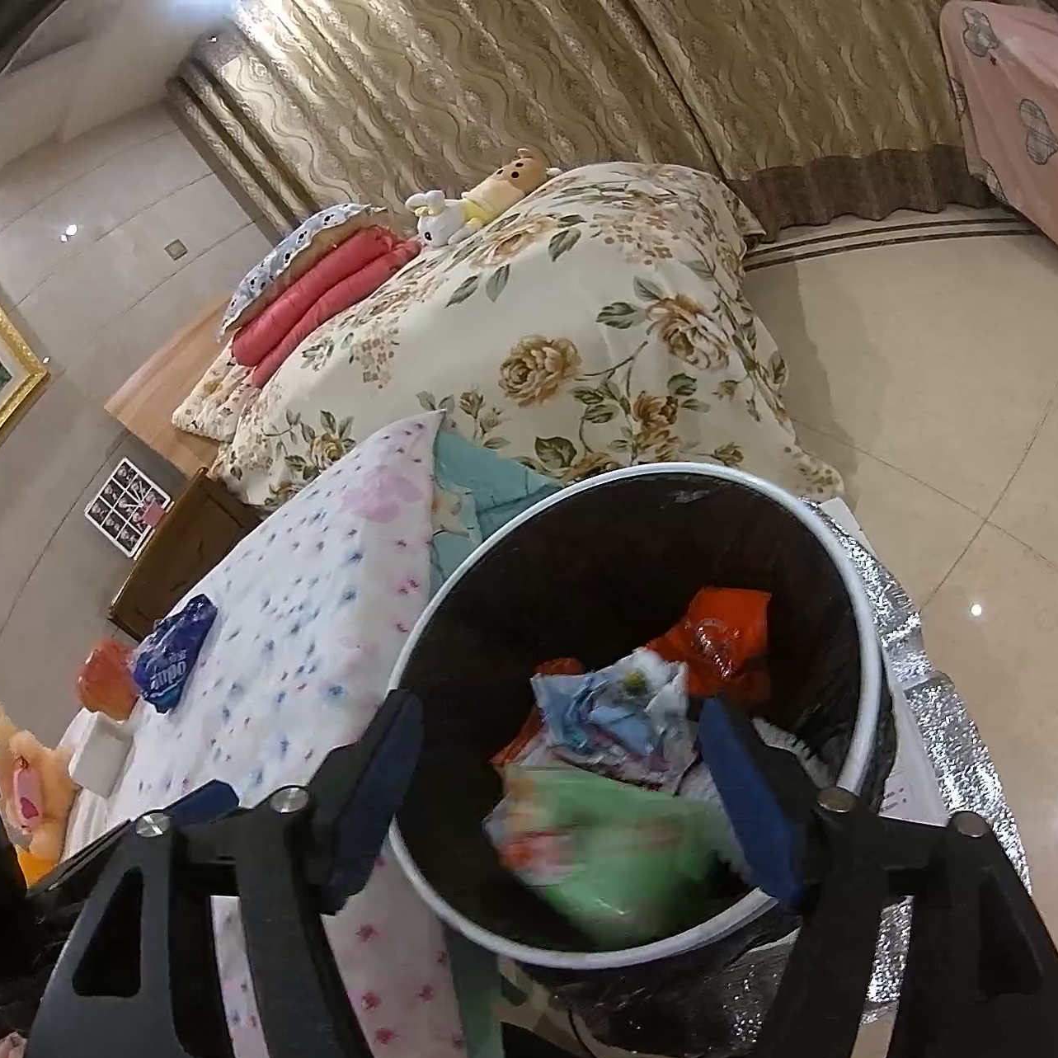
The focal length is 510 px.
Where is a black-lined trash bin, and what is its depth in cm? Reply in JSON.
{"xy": [801, 591], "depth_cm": 18.9}
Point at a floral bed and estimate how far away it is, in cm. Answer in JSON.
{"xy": [588, 331], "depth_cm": 71.5}
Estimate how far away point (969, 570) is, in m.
0.51
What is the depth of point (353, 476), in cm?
35.2
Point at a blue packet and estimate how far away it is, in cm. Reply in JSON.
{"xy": [176, 652], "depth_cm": 31.9}
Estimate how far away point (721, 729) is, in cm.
10.1
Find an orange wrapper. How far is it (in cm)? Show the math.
Position in the image: (720, 636)
Edges: (646, 644), (767, 646)
Apparent span = √((767 - 646)² + (646 - 644)²) = 121 px
Actual span ≈ 5.9 cm
Depth = focal length × actual span / apparent span = 510 × 5.9 / 121 = 24.9 cm
